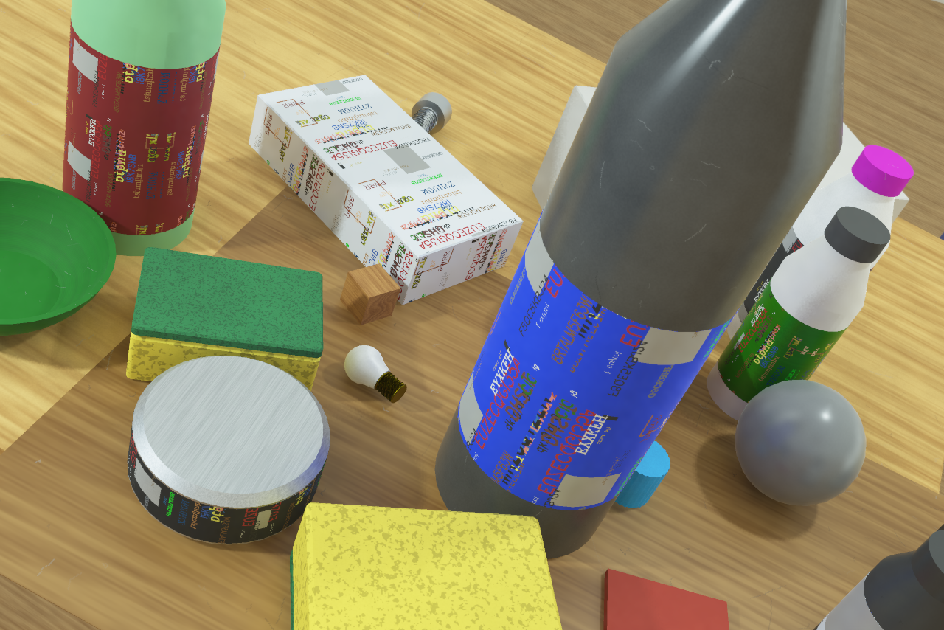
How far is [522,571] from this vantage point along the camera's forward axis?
0.437m

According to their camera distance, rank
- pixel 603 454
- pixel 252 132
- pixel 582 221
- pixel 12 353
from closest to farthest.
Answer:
pixel 582 221 → pixel 603 454 → pixel 12 353 → pixel 252 132

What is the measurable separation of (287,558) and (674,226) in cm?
22.3

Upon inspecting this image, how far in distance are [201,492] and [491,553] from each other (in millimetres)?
122

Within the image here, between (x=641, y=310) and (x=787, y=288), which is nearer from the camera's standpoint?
(x=641, y=310)

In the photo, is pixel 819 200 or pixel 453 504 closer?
pixel 453 504

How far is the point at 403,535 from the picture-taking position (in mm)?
432

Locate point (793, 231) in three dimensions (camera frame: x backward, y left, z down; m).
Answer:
(-0.612, -0.188, -0.049)

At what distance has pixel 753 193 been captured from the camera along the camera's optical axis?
1.149ft

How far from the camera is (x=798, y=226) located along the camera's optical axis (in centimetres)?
60.8

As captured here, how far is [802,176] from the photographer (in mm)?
352

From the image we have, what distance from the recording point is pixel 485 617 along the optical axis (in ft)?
1.365

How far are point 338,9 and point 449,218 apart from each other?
0.983 feet

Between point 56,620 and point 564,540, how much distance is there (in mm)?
996

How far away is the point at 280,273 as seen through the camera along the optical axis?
1.731ft

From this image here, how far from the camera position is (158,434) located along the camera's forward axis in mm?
438

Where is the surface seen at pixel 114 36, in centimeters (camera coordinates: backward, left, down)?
(-47.1, 16.1, -12.5)
